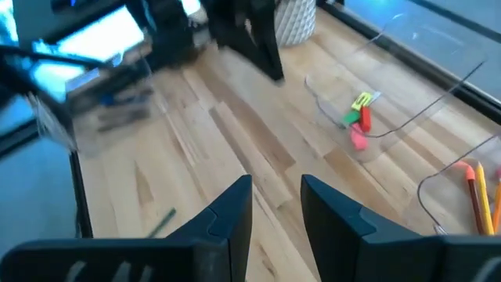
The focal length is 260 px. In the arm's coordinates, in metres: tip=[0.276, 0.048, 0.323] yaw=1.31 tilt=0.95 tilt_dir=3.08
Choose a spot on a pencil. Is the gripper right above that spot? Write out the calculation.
Pencil: at (481, 176)
Where the gripper would land: (319, 270)
Offset right in the picture ≈ 0.265 m
Offset up in the picture ≈ 0.127 m
Picture right, in the arm's axes = (cos(yaw), sin(yaw)) = (cos(1.31), sin(1.31)) = (0.258, 0.966)
Picture up, in the arm's axes = (-sin(yaw), cos(yaw)) = (-0.966, 0.258)
Move = offset right × picture right + offset up × picture up = 0.265 × (0.258, 0.966) + 0.127 × (-0.966, 0.258) = (-0.054, 0.289) m
Goal = tip + move = (0.276, 0.048) + (-0.054, 0.289) = (0.222, 0.337) m
Length of the move = √((-0.054)² + 0.289²) = 0.294 m
Lined up (within 0.02 m)? 0.294 ≥ 0.02, so no
